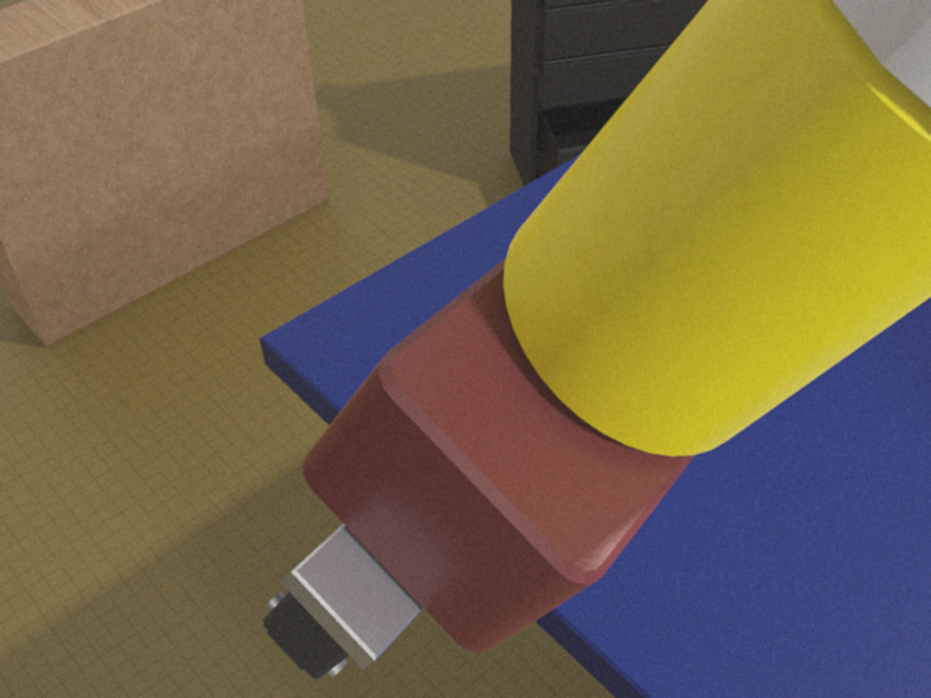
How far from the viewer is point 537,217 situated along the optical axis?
0.168 metres

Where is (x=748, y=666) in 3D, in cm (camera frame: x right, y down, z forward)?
(14.5, 16.3, 56.0)

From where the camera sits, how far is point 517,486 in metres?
0.156

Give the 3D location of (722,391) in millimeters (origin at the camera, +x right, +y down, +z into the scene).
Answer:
(36, 6, 153)

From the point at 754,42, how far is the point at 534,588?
81 mm

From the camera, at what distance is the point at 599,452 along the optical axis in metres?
0.167

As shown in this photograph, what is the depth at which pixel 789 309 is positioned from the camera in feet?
0.451

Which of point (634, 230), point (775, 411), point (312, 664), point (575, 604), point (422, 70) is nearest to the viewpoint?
point (634, 230)

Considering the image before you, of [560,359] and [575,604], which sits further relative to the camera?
[575,604]

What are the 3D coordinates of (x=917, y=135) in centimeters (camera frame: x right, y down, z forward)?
(4.8, -2.3, 11.5)

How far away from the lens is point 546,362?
0.535 feet

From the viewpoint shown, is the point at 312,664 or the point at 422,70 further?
the point at 422,70

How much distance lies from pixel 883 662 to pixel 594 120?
149.3 cm

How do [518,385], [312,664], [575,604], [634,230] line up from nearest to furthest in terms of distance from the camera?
1. [634,230]
2. [518,385]
3. [312,664]
4. [575,604]

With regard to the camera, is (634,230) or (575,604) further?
(575,604)

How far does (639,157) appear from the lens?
0.142 metres

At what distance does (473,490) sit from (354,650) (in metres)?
0.038

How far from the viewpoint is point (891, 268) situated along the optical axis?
0.425 ft

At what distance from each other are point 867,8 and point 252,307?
1.740 meters

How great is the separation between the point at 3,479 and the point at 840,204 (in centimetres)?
161.8

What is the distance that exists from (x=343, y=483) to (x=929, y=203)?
0.096 m

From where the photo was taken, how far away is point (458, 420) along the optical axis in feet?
0.516

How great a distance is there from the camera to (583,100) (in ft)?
6.072
